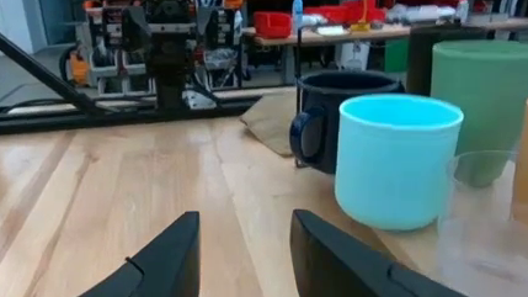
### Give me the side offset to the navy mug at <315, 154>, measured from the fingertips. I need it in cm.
Right by 10.1 cm.

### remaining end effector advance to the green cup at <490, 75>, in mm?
226 mm.

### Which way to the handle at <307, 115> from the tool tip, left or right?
Right.

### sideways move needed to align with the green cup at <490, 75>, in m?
Right by 0.219 m.

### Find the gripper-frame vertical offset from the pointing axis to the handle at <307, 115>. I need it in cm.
Down by 3.9 cm.

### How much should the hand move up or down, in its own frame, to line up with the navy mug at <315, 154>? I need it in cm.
Down by 8.4 cm.

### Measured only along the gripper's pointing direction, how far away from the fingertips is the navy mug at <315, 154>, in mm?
289 mm.

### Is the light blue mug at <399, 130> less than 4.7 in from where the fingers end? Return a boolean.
False

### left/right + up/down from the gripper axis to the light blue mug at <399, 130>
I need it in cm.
Right by 12.0 cm, then down by 2.0 cm.

